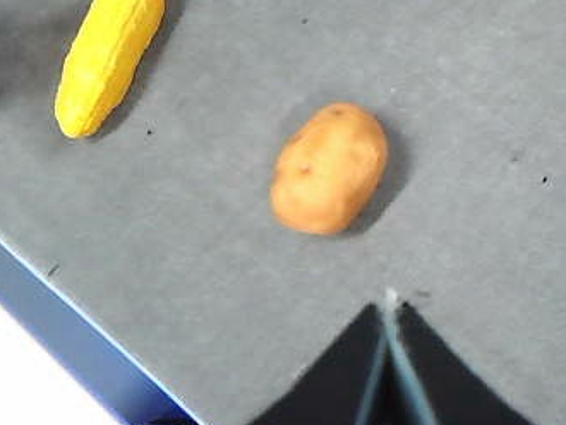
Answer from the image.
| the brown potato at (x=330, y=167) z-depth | 464 mm |
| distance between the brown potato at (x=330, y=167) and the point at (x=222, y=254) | 99 mm |
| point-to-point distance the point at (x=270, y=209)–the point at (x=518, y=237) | 163 mm |
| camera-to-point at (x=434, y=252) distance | 485 mm |
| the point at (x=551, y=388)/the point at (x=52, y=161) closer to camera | the point at (x=551, y=388) |
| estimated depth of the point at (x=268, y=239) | 511 mm |
